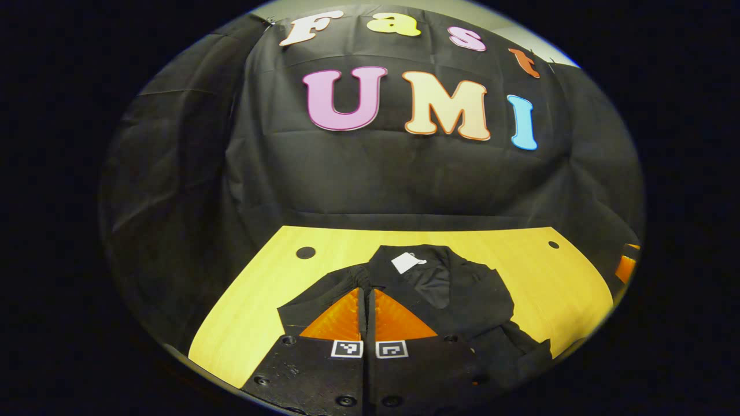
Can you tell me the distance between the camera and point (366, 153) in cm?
61.2

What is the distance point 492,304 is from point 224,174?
3.101 feet

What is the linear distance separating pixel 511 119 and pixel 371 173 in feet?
2.061

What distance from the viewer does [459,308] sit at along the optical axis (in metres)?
0.249

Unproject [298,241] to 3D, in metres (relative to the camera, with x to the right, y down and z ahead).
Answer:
(-0.200, 0.102, 0.482)

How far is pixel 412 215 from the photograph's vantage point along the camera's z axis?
2.347 ft

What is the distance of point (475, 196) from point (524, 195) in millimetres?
283

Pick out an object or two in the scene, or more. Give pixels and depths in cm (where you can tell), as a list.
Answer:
- black woven sleeve [324, 291]: 30.8 cm
- yellow wood-grain table [550, 278]

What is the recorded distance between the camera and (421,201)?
26.89 inches

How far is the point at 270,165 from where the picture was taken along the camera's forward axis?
0.661 m

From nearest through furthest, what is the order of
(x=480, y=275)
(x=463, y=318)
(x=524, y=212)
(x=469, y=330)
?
(x=469, y=330), (x=463, y=318), (x=480, y=275), (x=524, y=212)

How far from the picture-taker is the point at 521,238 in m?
0.460

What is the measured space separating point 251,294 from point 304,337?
0.320 metres

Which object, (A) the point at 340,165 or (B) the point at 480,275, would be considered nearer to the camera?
(B) the point at 480,275

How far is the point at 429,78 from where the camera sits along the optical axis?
452 millimetres

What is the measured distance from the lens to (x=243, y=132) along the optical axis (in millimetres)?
568

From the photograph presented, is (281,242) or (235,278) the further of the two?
(235,278)

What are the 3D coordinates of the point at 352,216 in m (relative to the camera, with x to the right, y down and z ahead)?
(-0.070, 0.029, 0.733)
